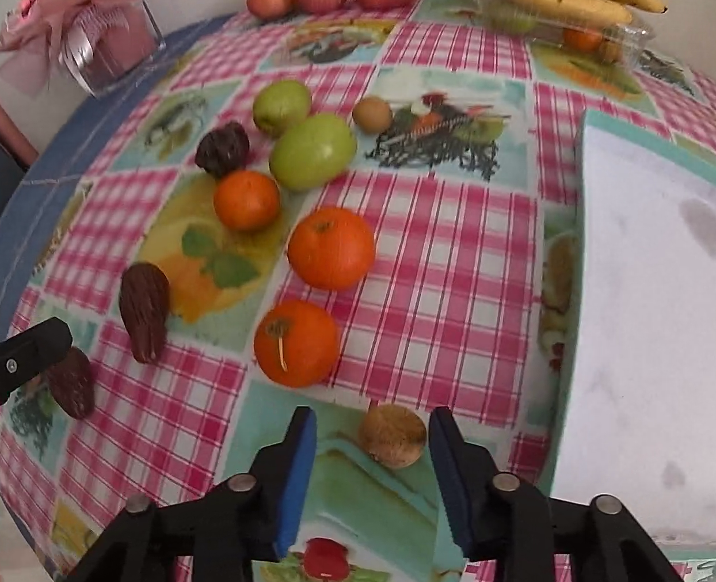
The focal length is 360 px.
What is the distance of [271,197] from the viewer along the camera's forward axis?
0.181m

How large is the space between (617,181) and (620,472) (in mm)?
168

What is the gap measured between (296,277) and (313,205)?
0.046 meters

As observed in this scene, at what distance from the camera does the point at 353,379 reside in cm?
15.0

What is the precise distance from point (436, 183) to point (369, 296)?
77 millimetres

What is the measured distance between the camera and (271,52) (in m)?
0.297

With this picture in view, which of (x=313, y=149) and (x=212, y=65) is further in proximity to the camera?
(x=212, y=65)

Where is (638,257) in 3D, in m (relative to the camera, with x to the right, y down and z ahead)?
(0.151, -0.023, 0.147)

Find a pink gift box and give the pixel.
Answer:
(101,46)

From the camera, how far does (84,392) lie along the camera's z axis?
0.511ft

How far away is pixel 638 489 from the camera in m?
0.101

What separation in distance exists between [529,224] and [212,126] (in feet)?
0.827

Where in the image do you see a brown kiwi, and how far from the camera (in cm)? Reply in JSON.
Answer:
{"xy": [392, 436], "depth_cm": 11.8}

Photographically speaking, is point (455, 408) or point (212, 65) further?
point (212, 65)

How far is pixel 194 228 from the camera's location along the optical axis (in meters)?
0.207

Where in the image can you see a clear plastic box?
(627,37)

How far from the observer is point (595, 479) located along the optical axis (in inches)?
4.29

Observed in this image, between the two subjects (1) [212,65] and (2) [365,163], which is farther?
(1) [212,65]

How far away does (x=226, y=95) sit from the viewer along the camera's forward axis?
275 mm

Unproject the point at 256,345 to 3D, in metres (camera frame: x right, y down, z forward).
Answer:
(-0.041, 0.022, 0.137)
